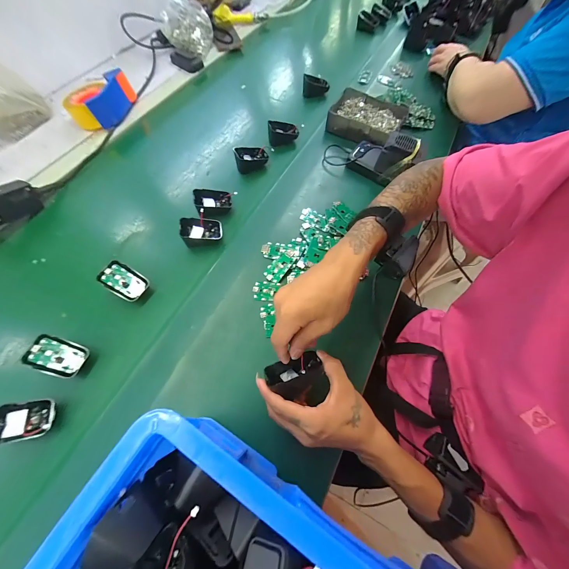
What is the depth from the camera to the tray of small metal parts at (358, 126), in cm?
58.6
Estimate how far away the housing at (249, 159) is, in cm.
53.6
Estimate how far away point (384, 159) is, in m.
0.475
